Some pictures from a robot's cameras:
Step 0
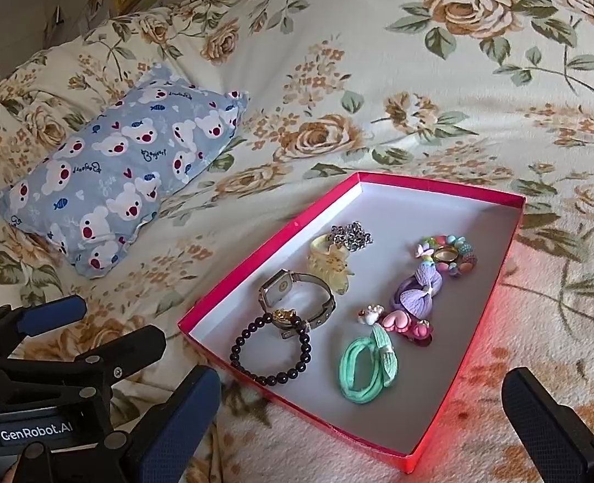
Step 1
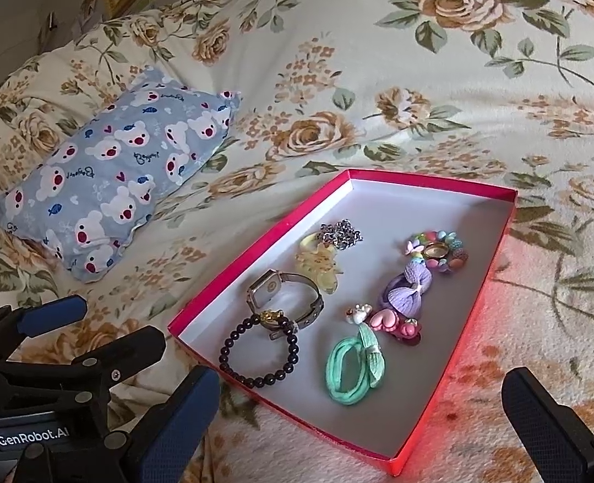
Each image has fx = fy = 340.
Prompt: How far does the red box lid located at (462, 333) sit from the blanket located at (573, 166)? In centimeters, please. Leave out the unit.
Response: 33.5

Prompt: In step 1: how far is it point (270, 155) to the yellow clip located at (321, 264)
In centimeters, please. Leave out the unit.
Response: 44.4

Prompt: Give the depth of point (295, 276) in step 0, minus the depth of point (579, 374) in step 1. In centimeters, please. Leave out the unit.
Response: 16.1

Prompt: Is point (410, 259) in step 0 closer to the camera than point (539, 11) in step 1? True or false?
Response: true

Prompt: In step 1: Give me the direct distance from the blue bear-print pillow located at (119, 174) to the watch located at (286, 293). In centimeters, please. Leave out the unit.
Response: 47.3

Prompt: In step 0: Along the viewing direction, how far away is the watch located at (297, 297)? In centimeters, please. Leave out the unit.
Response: 29.8

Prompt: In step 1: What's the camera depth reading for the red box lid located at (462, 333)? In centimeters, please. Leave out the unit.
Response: 17.6

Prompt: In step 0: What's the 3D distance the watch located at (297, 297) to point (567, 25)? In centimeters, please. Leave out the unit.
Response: 63.3

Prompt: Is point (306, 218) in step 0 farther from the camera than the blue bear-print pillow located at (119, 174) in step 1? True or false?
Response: false

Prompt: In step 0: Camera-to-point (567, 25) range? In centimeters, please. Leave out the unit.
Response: 35.6

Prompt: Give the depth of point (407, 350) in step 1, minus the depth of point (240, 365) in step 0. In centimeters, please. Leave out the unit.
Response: -3.8

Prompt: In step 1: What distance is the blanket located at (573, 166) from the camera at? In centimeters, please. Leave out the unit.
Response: 32.4

